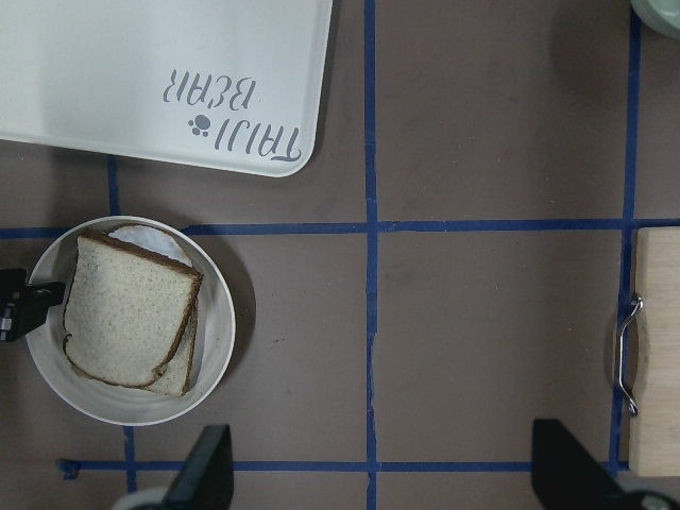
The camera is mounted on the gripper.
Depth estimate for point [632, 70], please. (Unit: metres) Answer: It's 0.439 metres away.
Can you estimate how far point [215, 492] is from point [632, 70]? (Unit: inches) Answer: My estimate is 19.0 inches.
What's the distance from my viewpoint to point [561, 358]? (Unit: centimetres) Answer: 47.2 centimetres or so.
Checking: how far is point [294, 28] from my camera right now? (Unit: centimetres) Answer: Looks like 44.3 centimetres.
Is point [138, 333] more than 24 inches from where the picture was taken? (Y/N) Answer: N
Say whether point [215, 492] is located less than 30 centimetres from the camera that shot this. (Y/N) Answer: Y
